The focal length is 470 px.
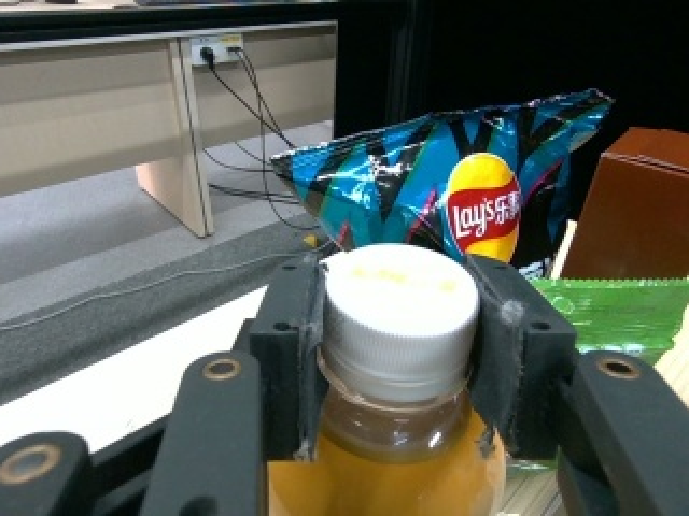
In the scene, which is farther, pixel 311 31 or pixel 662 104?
pixel 311 31

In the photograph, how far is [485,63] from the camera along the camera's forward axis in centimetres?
119.7

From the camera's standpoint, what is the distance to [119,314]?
1359 millimetres

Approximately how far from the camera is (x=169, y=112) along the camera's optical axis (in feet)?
4.616

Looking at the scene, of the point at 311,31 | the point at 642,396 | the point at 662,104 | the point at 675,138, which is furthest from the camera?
the point at 311,31

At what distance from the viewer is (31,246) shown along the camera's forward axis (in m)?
1.614

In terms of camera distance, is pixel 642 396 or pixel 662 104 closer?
pixel 642 396

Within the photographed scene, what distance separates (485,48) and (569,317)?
3.875 ft

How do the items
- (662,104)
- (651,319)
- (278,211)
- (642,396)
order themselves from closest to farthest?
1. (642,396)
2. (651,319)
3. (662,104)
4. (278,211)

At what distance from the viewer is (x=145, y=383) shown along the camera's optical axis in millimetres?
330

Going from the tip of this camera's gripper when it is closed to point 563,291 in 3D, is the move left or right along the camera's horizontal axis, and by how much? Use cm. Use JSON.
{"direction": "right", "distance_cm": 7.1}

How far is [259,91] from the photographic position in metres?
1.538

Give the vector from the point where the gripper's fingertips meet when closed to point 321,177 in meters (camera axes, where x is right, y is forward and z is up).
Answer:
(-0.022, 0.088, 0.041)

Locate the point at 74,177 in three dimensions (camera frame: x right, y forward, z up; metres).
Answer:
(-0.760, 1.317, 0.227)

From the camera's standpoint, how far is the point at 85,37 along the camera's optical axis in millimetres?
771

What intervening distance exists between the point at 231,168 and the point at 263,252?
2.361 ft

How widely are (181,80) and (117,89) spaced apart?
0.179 metres

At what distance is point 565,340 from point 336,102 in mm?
1337

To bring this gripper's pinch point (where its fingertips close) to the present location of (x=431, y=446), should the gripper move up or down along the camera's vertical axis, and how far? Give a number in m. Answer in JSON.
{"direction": "down", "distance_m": 0.026}

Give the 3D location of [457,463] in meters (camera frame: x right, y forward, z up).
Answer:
(0.020, 0.080, -0.036)

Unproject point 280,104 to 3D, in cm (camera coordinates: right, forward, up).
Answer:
(-21.9, 161.7, 53.3)

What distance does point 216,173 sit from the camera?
2157 millimetres

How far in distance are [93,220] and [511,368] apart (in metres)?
1.966

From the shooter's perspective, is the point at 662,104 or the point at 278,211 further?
the point at 278,211

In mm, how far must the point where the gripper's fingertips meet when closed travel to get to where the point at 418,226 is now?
91

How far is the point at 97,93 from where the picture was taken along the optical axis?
4.131ft

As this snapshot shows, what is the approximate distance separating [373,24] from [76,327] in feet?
3.822
